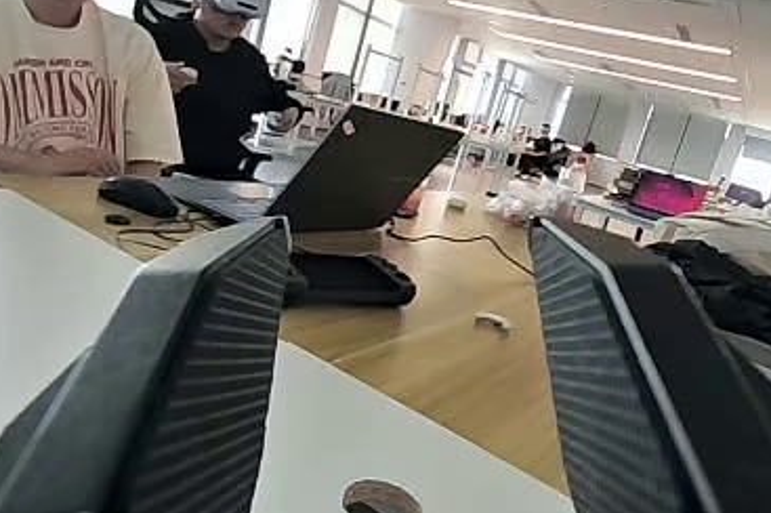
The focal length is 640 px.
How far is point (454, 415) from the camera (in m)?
0.519
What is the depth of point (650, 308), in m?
0.067
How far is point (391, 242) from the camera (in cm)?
100.1
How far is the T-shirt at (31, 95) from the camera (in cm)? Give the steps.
Real size ≈ 20.1 cm
Edges: (22, 147), (45, 26)
Apparent size = √((45 − 22)² + (147 − 26)²) = 123 px
Depth = focal length × real size / apparent size = 640 × 20.1 / 123 = 104.6 cm
